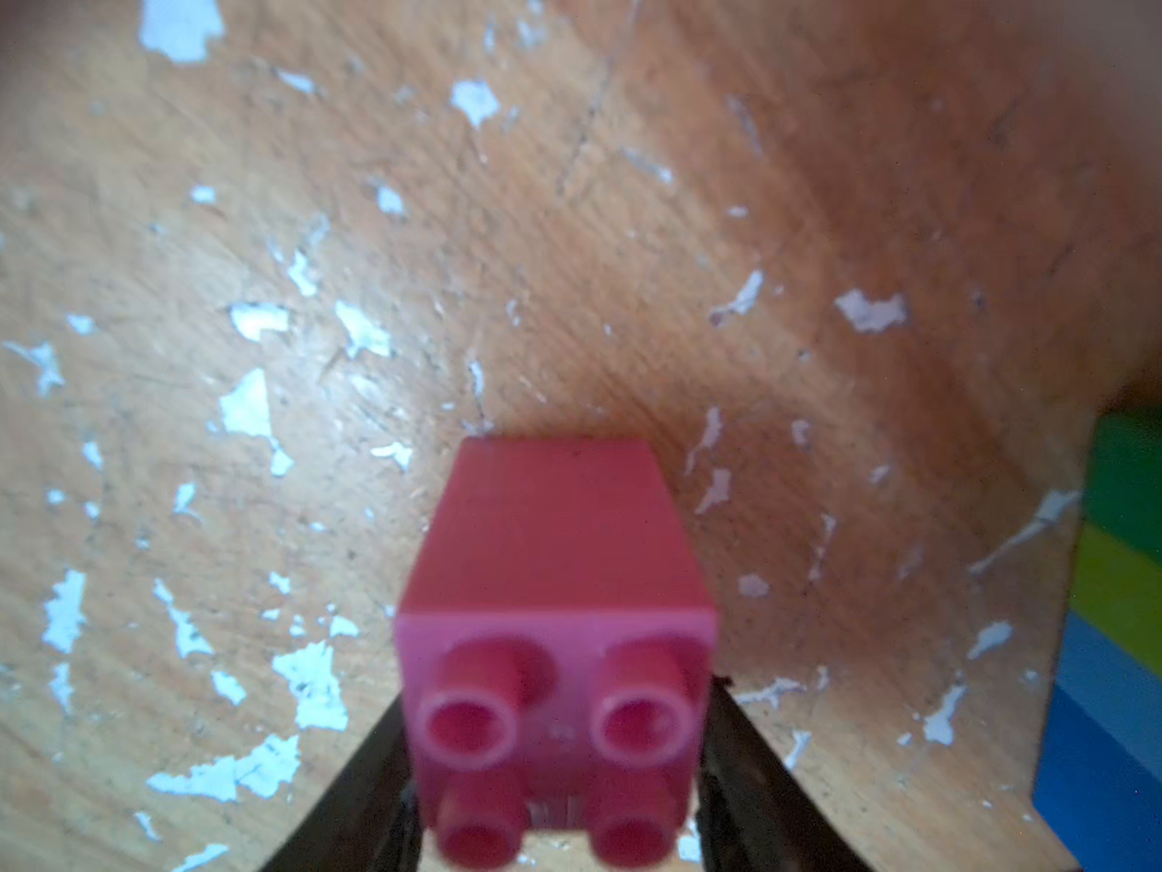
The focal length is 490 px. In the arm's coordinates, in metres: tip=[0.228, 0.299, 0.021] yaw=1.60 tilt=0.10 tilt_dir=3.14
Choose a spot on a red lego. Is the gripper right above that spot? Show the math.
Red lego: pixel (554, 612)
Where the gripper would land: (566, 680)
Error right in the picture ≈ -0.002 m
Error up in the picture ≈ 0.048 m
Picture right, in the arm's axes = (cos(yaw), sin(yaw)) = (cos(1.60), sin(1.60)) = (-0.029, 1.000)
Picture up, in the arm's axes = (-sin(yaw), cos(yaw)) = (-1.000, -0.029)
Move = error right · picture right + error up · picture up = -0.002 · (-0.029, 1.000) + 0.048 · (-1.000, -0.029) = (-0.048, -0.003) m
New position = tip + move = (0.228, 0.299) + (-0.048, -0.003) = (0.180, 0.296) m
Distance to move = √((-0.048)² + (-0.003)²) = 0.048 m
Lined up (within 0.02 m)? 0.048 ≥ 0.02, so no
